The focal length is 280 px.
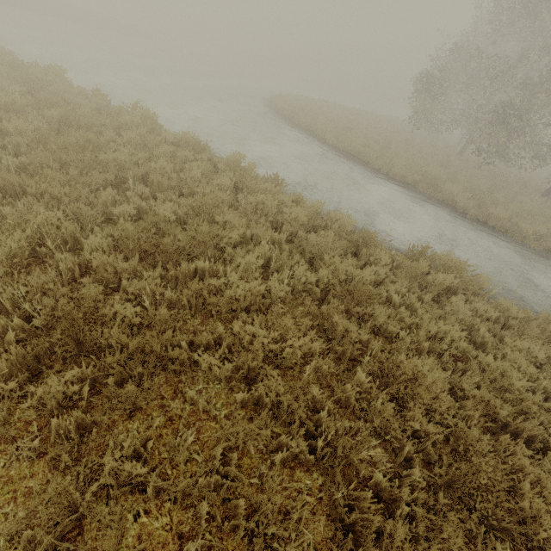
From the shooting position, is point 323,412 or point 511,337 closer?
point 323,412

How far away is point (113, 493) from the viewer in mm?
2359

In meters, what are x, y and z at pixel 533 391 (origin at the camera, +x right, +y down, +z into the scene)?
(4.17, 1.87, 4.46)

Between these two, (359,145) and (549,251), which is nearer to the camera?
(549,251)

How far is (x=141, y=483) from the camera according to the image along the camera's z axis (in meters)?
2.46

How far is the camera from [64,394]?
278cm

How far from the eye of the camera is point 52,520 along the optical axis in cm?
204

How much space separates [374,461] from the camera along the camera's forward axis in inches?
122

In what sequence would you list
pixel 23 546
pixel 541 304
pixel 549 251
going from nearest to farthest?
pixel 23 546, pixel 541 304, pixel 549 251

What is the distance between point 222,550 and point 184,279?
321 centimetres

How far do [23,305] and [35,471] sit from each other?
169cm

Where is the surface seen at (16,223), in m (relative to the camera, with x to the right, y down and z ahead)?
(-3.50, -0.71, 3.73)

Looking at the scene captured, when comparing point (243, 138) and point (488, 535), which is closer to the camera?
point (488, 535)

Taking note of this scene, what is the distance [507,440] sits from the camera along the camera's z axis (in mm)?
3238

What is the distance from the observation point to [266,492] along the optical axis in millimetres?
2486

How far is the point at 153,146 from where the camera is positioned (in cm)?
726

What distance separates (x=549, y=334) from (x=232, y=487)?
6267 millimetres

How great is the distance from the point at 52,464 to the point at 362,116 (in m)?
30.7

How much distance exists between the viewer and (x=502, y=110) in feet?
48.7

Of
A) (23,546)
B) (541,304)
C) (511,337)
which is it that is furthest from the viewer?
(541,304)

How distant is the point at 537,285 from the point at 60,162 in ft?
41.5
